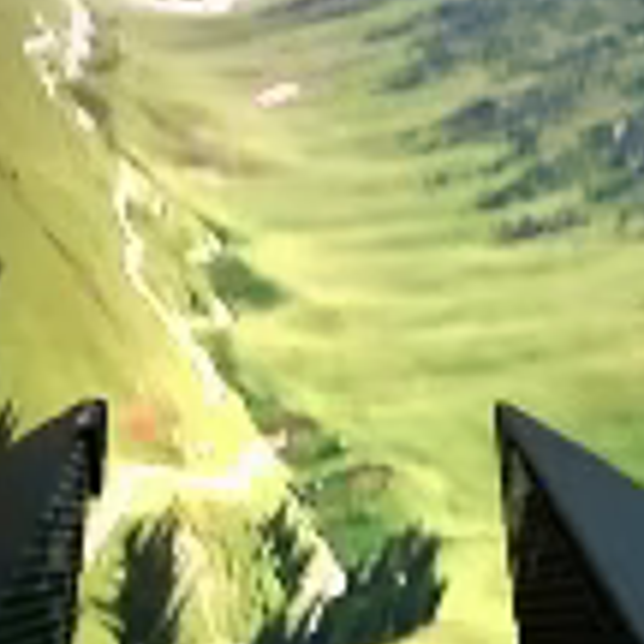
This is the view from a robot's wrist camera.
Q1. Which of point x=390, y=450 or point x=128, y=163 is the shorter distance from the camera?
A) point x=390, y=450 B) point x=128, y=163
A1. A

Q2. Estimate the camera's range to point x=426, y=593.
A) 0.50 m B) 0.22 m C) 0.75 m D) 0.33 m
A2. A

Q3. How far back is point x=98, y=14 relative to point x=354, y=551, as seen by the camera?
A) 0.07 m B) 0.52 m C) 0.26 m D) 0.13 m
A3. D

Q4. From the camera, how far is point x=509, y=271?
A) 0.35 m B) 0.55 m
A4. B

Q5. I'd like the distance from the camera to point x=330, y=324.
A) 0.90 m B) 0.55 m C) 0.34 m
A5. B

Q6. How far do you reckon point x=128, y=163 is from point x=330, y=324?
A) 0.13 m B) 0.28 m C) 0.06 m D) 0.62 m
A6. A

